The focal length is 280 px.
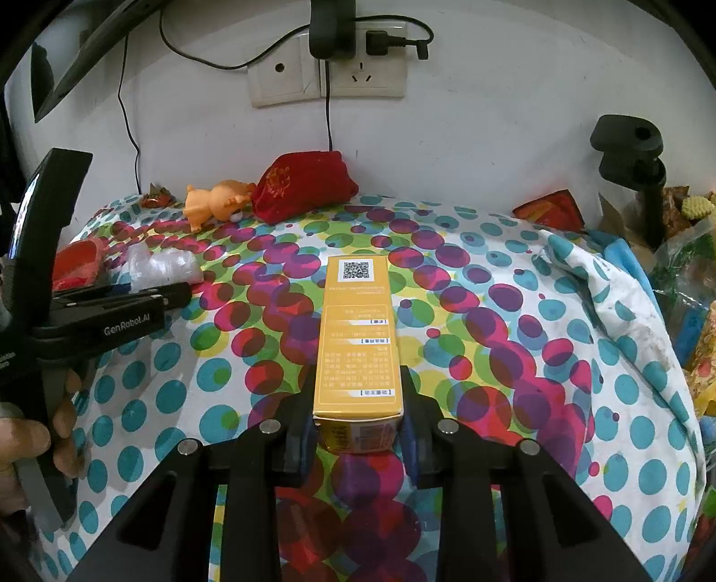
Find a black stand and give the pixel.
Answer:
(639, 178)

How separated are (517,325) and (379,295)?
0.377ft

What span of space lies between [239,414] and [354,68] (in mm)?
294

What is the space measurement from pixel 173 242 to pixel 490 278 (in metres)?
0.32

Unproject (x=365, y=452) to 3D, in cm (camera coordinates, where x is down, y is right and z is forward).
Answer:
(7.1, 0.3, 10.8)

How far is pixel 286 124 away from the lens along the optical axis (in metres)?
0.26

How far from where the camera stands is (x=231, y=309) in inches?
7.28

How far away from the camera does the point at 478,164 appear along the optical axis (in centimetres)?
24.5

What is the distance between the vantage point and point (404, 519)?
0.291ft

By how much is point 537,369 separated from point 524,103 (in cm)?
23.9

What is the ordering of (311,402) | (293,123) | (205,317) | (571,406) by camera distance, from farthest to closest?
(293,123)
(205,317)
(571,406)
(311,402)

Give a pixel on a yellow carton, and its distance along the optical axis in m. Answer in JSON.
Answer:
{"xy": [357, 327], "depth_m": 0.096}

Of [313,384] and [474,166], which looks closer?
[313,384]

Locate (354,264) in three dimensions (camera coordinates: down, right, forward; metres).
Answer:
(-0.011, -0.001, 0.119)

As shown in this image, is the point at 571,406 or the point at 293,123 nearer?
the point at 571,406

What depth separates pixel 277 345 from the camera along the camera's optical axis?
0.531 ft

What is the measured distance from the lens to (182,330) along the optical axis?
0.17 m

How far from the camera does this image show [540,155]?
21.6cm

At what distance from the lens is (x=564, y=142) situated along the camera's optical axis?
195mm
